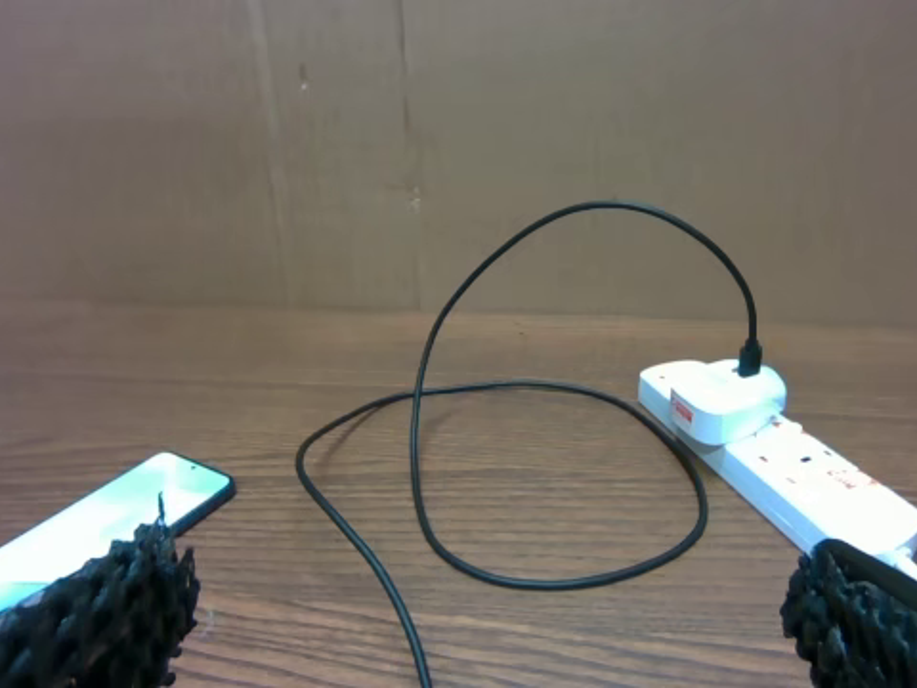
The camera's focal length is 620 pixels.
> How far is it, along the gripper's heading, from the fingertips to the phone seen at <73, 537>, in millimetres? Roughly is fine. Leave out the unit.
198
> Could you work out how far sideways the hand has to go to line up with the phone seen at <73, 537>, in millimetres? Roughly is fine. Leave out the unit. Positive means right.
-248
